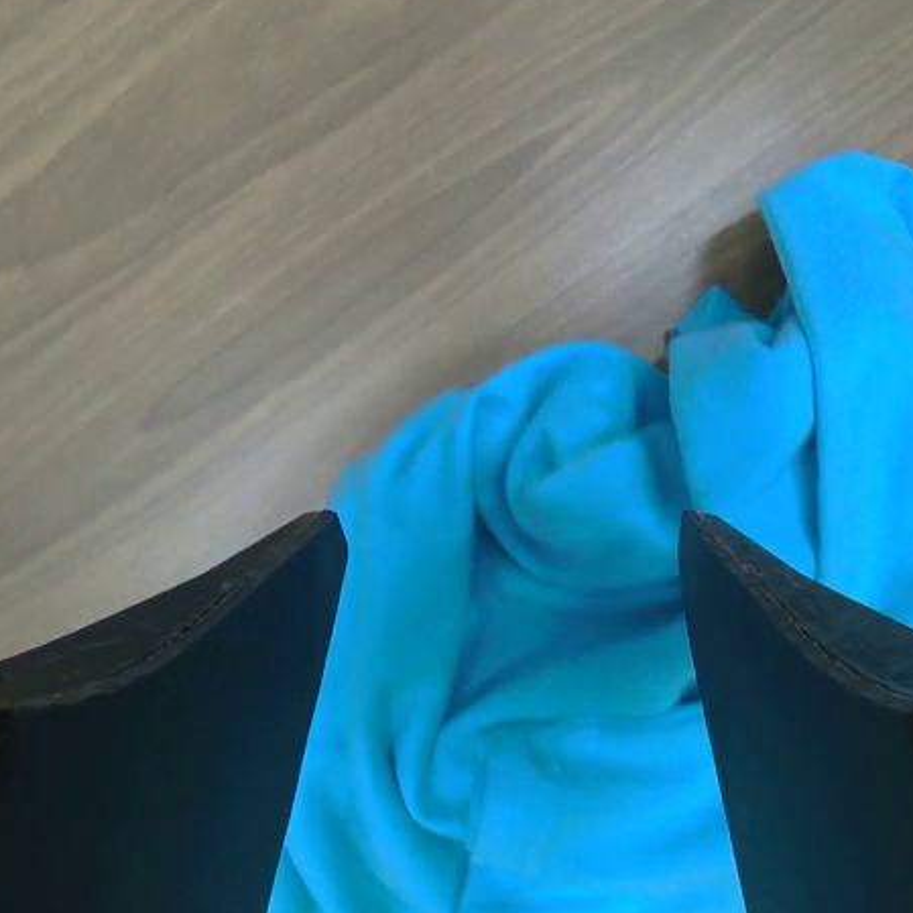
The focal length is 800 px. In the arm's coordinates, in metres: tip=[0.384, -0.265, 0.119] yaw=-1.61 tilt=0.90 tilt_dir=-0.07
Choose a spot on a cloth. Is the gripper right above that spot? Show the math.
Cloth: pixel (509, 753)
Going straight down, the gripper lands at: (508, 510)
Gap right in the picture ≈ -0.001 m
Gap up in the picture ≈ -0.061 m
Picture right, in the arm's axes = (cos(yaw), sin(yaw)) = (cos(-1.61), sin(-1.61)) = (-0.039, -0.999)
Picture up, in the arm's axes = (-sin(yaw), cos(yaw)) = (0.999, -0.039)
Move = gap right × picture right + gap up × picture up = -0.001 × (-0.039, -0.999) + (-0.061) × (0.999, -0.039) = (-0.061, 0.003) m
Goal = tip + move = (0.384, -0.265) + (-0.061, 0.003) = (0.323, -0.262) m
Distance to move = √((-0.061)² + 0.003²) = 0.061 m
Lined up (within 0.02 m)? 0.061 ≥ 0.02, so no
